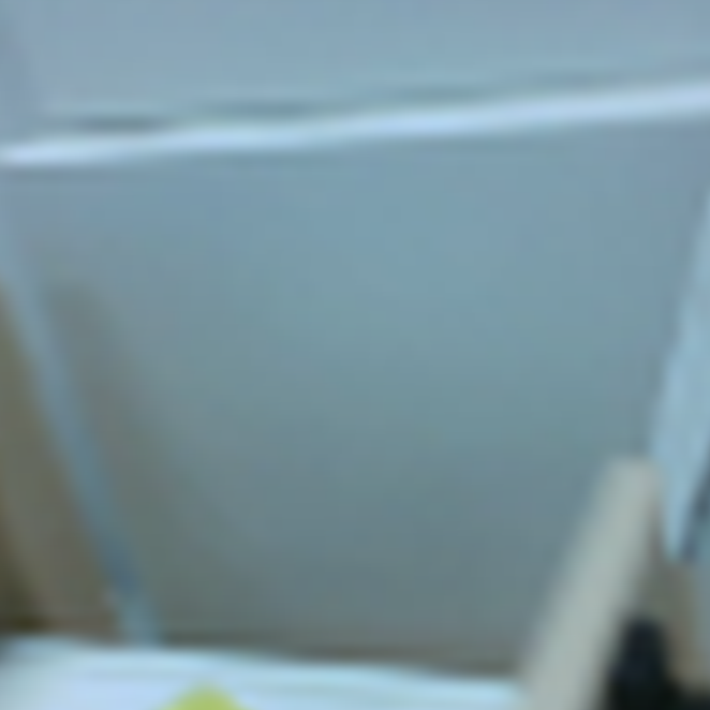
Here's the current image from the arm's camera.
[request] How much distance separates the camera from pixel (406,391)?
[reply] The camera is separated from pixel (406,391) by 56.6 centimeters.
[request] how far between pixel (613,613) and pixel (451,613)
[reply] Between pixel (613,613) and pixel (451,613), the distance is 25.2 centimeters.
[request] Which one's nearer, pixel (451,613) or pixel (643,510)?
[reply] Between pixel (451,613) and pixel (643,510), the one that comes first in depth is pixel (643,510).
[request] Estimate the distance between the camera and pixel (7,599).
[reply] The range from the camera to pixel (7,599) is 54.4 centimeters.
